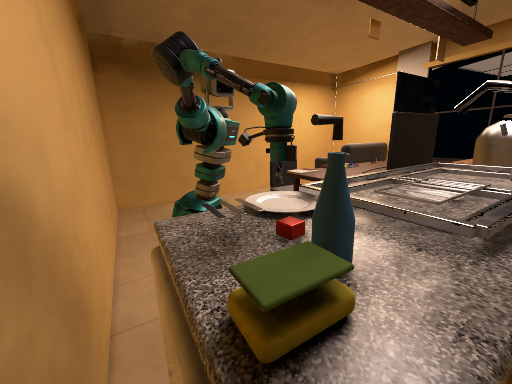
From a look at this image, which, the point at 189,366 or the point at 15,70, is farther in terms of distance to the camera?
the point at 15,70

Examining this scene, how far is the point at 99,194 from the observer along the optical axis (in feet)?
6.207

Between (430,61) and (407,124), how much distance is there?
3081 millimetres

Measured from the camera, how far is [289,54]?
168.49 inches

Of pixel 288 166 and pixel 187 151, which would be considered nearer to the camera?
pixel 288 166

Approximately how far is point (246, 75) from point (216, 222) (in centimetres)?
462.5

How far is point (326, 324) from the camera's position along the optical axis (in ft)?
0.808

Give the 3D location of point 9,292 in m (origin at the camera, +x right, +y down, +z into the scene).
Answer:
(-0.474, 0.193, 0.428)

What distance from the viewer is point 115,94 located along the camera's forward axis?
11.479 feet

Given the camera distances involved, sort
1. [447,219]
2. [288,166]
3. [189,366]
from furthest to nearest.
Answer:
[288,166] → [447,219] → [189,366]

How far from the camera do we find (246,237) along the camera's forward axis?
0.503m

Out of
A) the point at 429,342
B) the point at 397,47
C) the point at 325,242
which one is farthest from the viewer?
the point at 397,47

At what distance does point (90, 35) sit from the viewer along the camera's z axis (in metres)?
3.225

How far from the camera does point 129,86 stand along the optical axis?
357.1cm

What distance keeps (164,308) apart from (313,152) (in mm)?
5819

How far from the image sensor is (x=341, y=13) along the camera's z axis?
2909mm

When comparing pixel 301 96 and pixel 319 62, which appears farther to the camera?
pixel 301 96

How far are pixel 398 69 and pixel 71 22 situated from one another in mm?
5066

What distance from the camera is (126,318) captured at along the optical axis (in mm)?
1482

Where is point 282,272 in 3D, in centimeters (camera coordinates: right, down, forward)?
(3.0, 9.1, 25.1)

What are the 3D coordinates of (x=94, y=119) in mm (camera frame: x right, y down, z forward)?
(-1785, -801, 2464)

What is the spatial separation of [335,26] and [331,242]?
12.974ft

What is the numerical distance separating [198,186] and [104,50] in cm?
368.5
